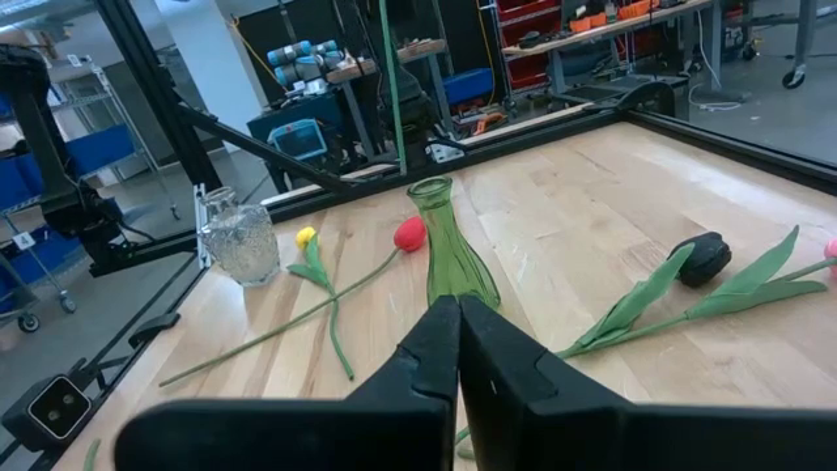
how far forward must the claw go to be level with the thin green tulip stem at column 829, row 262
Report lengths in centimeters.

18.0

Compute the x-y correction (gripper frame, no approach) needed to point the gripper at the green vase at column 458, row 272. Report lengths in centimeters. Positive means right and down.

(1.9, 9.1)

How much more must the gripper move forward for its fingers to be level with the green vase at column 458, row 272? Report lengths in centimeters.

21.5

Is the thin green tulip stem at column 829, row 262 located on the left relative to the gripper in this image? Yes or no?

no

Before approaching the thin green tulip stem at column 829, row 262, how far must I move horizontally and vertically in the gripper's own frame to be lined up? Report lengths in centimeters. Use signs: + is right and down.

(28.4, 6.7)

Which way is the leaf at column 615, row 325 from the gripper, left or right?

right

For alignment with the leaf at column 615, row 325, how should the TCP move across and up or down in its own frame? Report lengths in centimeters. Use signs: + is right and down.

(12.9, 11.0)

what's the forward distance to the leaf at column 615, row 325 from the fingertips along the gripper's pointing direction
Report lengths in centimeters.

16.6

